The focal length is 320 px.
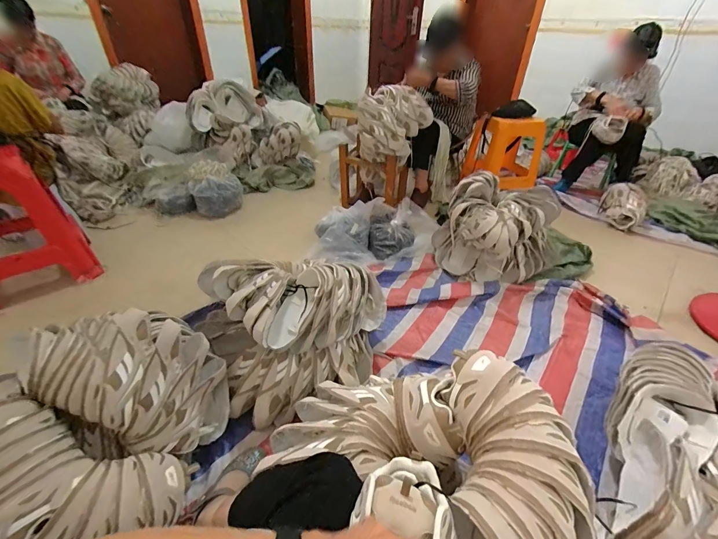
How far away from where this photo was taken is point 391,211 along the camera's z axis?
1.614 metres

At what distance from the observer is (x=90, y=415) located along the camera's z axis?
25.34 inches

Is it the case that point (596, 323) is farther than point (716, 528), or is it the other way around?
point (596, 323)

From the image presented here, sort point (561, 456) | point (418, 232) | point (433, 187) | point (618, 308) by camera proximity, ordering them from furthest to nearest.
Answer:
point (433, 187) → point (418, 232) → point (618, 308) → point (561, 456)

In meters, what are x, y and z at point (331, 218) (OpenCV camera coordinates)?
(-0.120, -0.223, 1.408)

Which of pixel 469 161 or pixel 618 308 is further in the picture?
pixel 469 161

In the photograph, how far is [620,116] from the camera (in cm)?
168.1

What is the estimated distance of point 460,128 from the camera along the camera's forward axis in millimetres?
1768

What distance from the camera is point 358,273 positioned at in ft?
3.092

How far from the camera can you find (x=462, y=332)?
1107mm

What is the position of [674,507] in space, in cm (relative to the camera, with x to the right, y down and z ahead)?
(47.5, 35.8, 48.6)

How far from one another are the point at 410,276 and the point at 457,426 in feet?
2.795

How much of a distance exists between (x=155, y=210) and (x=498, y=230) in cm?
168.0

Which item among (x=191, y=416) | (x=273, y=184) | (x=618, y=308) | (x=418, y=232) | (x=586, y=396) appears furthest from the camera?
(x=273, y=184)

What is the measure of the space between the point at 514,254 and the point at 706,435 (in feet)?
2.438

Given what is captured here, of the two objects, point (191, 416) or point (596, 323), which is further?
point (596, 323)

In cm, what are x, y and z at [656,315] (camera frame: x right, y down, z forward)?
(108.0, 16.7, 117.2)

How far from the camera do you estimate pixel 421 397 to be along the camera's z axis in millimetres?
572

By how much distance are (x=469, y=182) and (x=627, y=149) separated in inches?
52.09

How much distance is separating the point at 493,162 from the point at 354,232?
93.9 cm

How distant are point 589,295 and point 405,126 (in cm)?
103.7

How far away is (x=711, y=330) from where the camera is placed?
112.4cm

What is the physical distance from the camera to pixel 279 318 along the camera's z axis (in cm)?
90.4
